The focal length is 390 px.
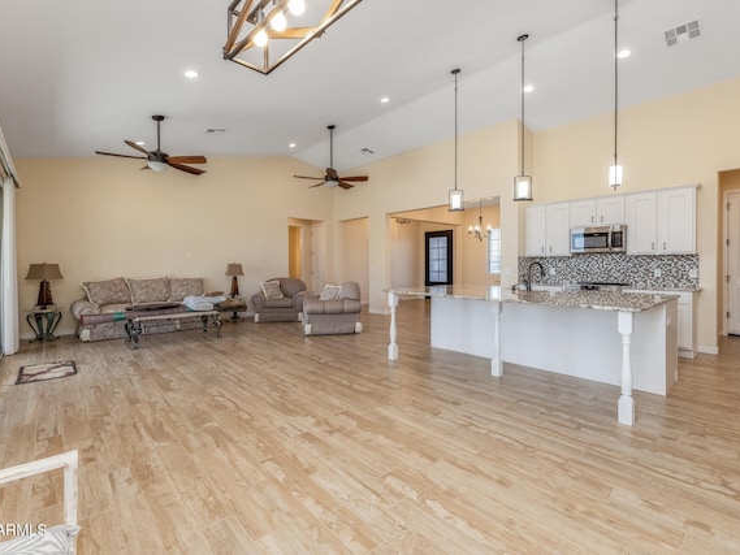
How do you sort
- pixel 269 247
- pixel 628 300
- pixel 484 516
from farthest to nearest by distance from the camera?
pixel 269 247, pixel 628 300, pixel 484 516

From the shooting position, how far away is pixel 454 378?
3.94 meters

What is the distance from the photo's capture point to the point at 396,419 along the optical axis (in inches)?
117

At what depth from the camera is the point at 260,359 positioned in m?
4.80

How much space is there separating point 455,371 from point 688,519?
246cm

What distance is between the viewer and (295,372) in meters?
4.24

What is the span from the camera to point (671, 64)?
458cm

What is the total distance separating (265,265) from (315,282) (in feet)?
6.21

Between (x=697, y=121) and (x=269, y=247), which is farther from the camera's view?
(x=269, y=247)

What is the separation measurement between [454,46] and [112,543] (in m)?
4.95

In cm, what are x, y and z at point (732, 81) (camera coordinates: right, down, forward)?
(444, -240, 473)

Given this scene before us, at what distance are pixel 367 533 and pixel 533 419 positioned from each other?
175cm

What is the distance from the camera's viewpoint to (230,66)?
4.19m

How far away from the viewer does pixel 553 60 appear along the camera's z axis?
4.66m

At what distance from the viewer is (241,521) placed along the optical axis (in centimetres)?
182

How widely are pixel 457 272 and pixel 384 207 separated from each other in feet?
12.8

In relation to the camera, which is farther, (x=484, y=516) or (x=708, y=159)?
(x=708, y=159)

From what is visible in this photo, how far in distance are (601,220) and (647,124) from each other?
4.64 ft

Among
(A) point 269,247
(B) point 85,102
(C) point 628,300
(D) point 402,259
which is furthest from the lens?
(D) point 402,259

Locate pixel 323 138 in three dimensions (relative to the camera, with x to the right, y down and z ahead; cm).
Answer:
(-89, -266, 740)

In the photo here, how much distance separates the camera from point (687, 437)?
262cm

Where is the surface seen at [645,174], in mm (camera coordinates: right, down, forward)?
(3867, -1442, 5419)

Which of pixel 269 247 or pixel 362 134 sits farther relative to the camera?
pixel 269 247
